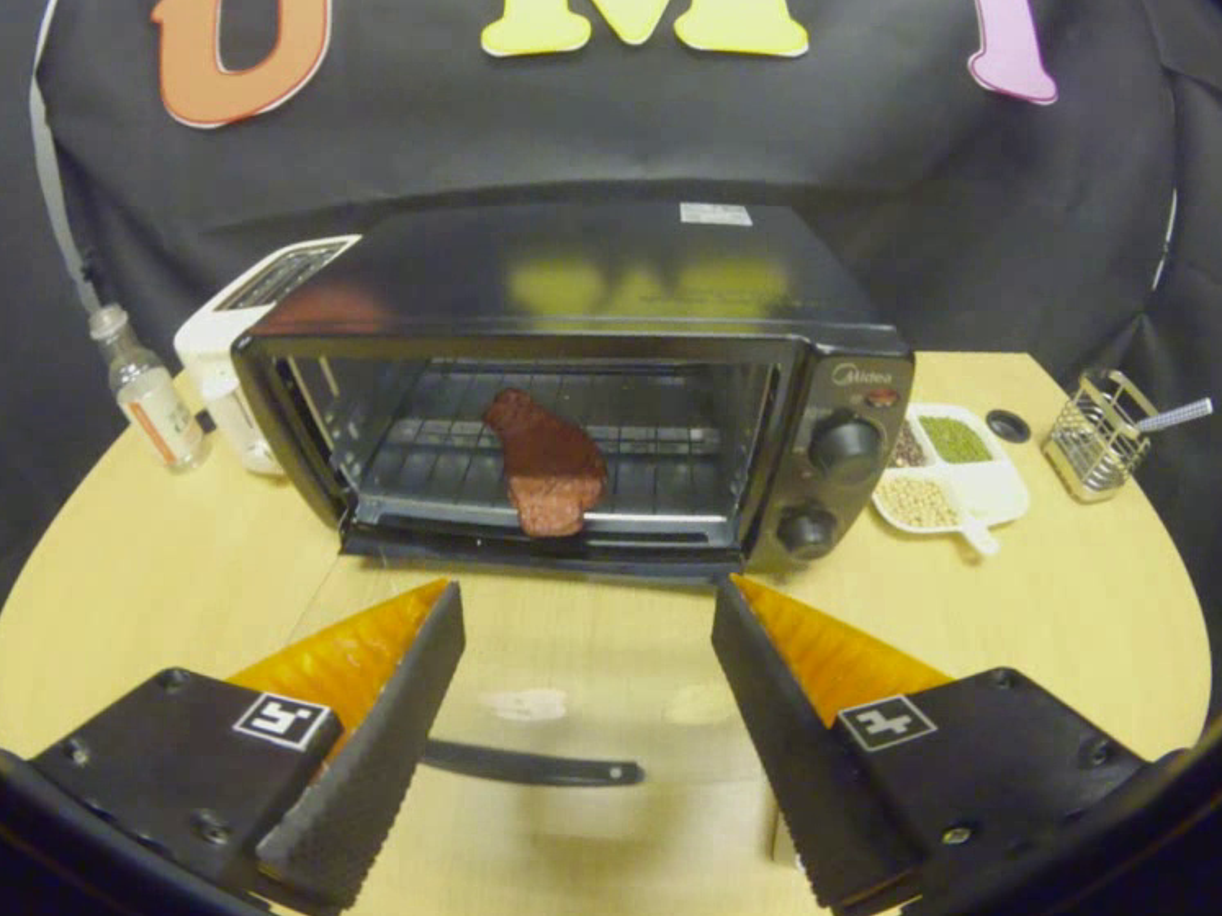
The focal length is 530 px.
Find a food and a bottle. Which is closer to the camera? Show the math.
Food: at (545, 462), depth: about 31.8 cm
Bottle: at (152, 396), depth: about 35.7 cm
Compare the depths: 31.8 < 35.7
Closer to the camera: food
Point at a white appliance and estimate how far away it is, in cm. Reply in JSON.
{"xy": [210, 337], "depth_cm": 31.3}
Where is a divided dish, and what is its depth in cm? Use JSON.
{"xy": [952, 471], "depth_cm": 36.2}
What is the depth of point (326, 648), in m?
0.095
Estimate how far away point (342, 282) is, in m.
0.279
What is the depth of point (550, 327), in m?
0.215
